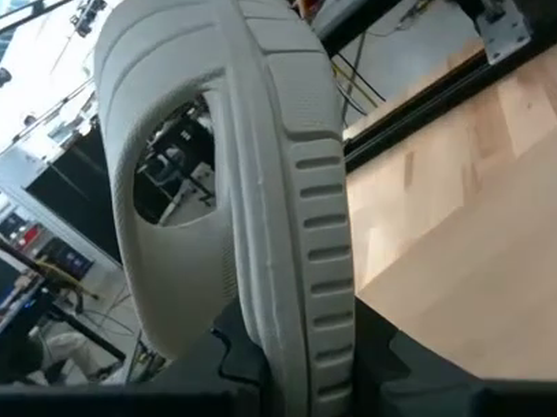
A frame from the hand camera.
Q: Can you tell how far pixel x=329, y=17 is from the camera?
(A) 503 mm (B) 3780 mm (C) 986 mm (D) 1930 mm
A: C
Q: Where along the depth axis is pixel x=308, y=384, counting from the camera?
(A) 24 mm (B) 74 mm (C) 51 mm (D) 35 mm
A: B
Q: Hey, which is nearer the camera, pixel x=278, y=250 or pixel x=71, y=365?
(A) pixel x=278, y=250 (B) pixel x=71, y=365
A: A
Q: What's the depth of pixel x=108, y=339 in this frame?
(A) 20474 mm (B) 11236 mm (C) 3384 mm (D) 6167 mm
A: C
Q: distance camera pixel x=58, y=356
(A) 3179 mm (B) 11005 mm (C) 4809 mm (D) 7275 mm
A: A
Q: depth from camera for pixel x=351, y=343
(A) 124 mm (B) 72 mm (C) 42 mm
A: B
